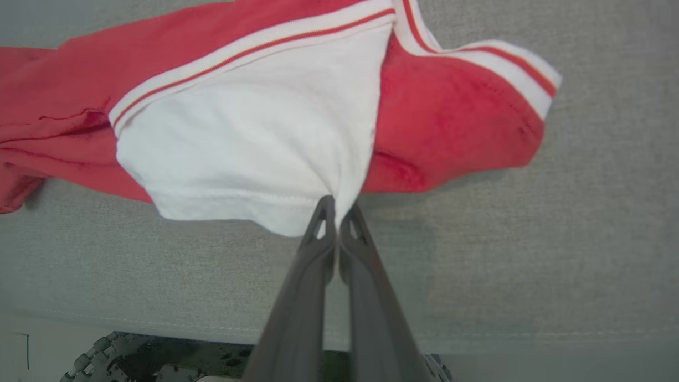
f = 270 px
Point (52, 283) appears at a camera distance of 0.184 m.
Point (433, 280) appears at a camera distance of 0.132 m.
Point (491, 256) appears at a camera distance of 0.126 m.
Point (117, 238) appears at a camera distance of 0.172 m.
Point (179, 66) appears at a camera distance of 0.146 m.
Point (177, 80) appears at a camera distance of 0.144 m.
Measured from the camera, point (164, 67) is 0.148 m away.
